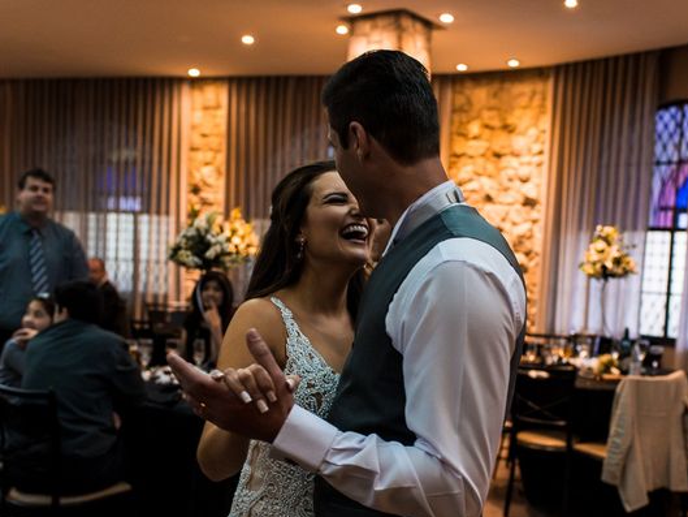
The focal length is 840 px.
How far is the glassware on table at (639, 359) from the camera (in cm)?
567.6
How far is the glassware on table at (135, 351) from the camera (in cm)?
496.5
